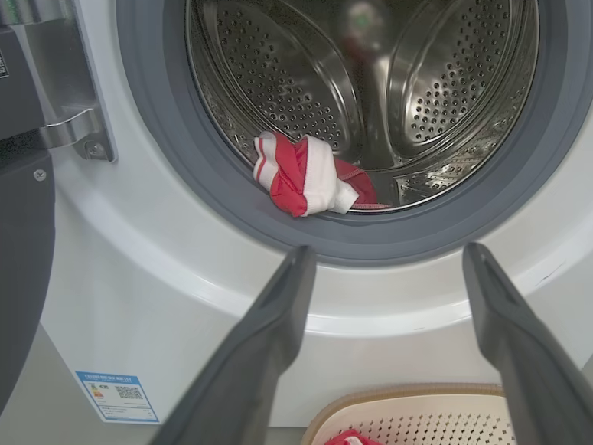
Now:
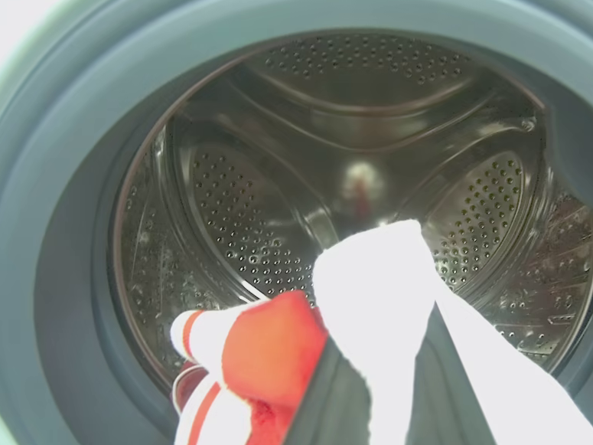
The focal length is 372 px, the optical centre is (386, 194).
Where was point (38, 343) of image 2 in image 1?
[175, 95]
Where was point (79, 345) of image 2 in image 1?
[193, 112]
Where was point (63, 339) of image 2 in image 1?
[186, 102]
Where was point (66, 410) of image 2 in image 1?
[196, 146]
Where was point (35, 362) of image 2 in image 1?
[175, 107]
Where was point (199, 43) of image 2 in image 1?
out of view
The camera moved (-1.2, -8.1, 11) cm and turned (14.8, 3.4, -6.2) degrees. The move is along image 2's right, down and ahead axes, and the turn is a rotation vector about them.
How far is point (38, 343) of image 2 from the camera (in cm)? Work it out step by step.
In image 1: (175, 95)
Lens distortion: too large to triangulate
Depth by eye ~ 14.8 cm
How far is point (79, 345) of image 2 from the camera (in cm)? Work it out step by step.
In image 1: (193, 112)
Lens distortion: too large to triangulate
Depth by eye ~ 17.7 cm
